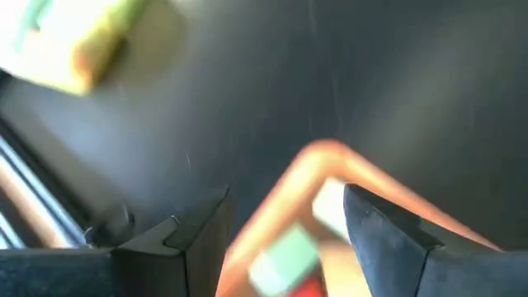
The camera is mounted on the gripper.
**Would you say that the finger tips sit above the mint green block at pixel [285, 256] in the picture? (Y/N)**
Y

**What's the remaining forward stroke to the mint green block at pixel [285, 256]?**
72 millimeters

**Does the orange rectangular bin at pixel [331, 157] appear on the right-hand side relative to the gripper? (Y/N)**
Y

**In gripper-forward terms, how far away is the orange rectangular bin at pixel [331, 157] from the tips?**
96 millimeters

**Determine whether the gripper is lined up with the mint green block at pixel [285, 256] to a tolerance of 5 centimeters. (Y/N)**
N

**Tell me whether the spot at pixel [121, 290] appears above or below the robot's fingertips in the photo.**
below

